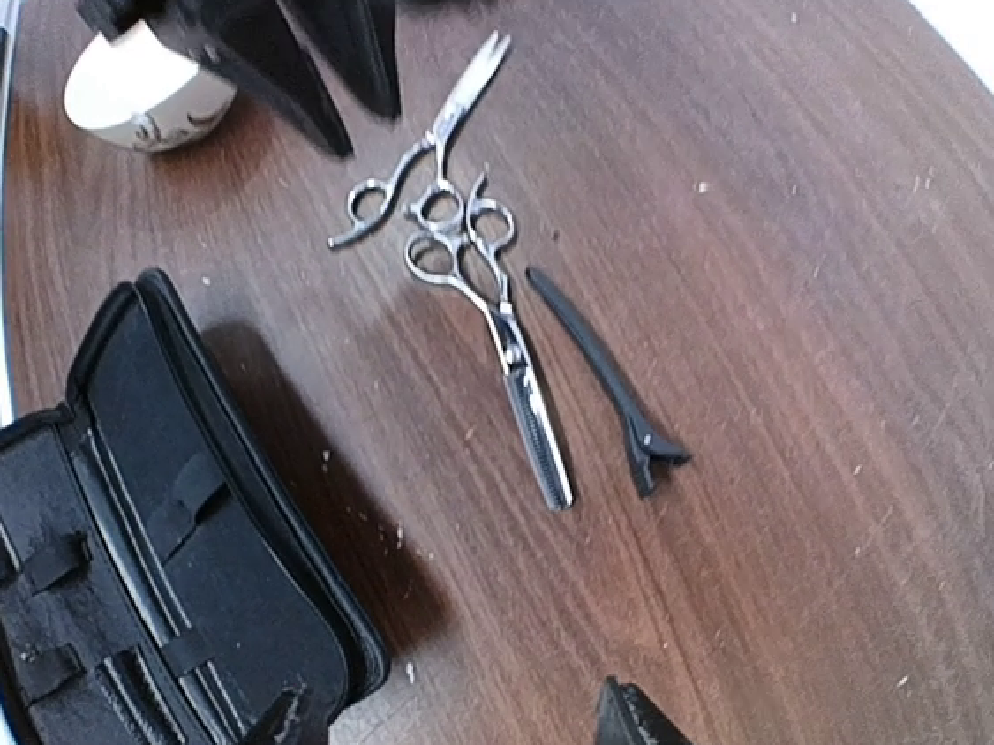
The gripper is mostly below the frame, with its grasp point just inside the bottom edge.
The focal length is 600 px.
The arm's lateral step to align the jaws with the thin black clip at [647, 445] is 8 cm to the right.
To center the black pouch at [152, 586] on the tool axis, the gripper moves 15 cm to the left and 10 cm down.
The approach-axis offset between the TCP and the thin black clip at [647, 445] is 15 cm.
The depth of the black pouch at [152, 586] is 25 cm.
